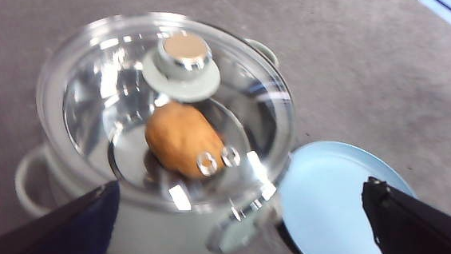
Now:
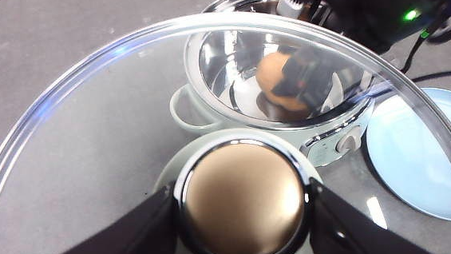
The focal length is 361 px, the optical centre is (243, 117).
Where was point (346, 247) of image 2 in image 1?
on the gripper
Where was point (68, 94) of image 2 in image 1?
out of view
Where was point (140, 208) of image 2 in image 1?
on the gripper
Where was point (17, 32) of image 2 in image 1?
out of view
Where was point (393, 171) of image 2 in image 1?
[307, 239]
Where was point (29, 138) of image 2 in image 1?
out of view
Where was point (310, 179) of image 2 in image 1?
moved
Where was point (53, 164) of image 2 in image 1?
out of view
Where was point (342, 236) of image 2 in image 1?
on the gripper
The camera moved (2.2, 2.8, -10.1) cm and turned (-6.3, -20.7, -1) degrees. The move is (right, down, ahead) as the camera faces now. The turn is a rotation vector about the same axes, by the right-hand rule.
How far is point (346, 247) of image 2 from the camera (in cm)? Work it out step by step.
Same point in image 1: it moves with the camera, so can't triangulate
Depth ~ 9.0 cm
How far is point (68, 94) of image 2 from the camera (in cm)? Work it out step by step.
Same point in image 1: out of view, so can't triangulate
Depth ~ 16.0 cm
